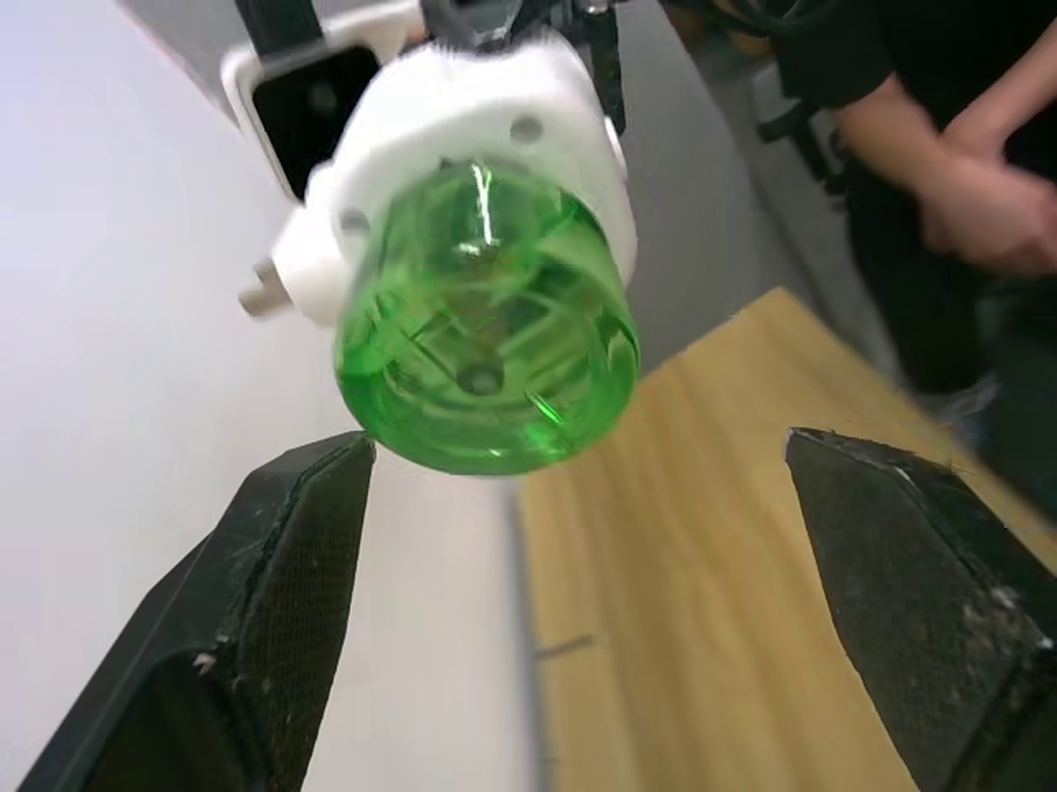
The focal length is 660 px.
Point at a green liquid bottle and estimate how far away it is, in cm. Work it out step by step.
Location: (486, 353)
Opposite edges: (448, 471), (545, 181)
Span in the image = sqrt((545 - 448)^2 + (471 - 181)^2) = 306 px
Actual span ≈ 4.9 cm
Depth = focal length * actual span / span in the image = 660 * 4.9 / 306 = 10.6 cm
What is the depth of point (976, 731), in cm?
6.1
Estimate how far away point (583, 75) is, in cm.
12.6
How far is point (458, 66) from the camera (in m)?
0.12
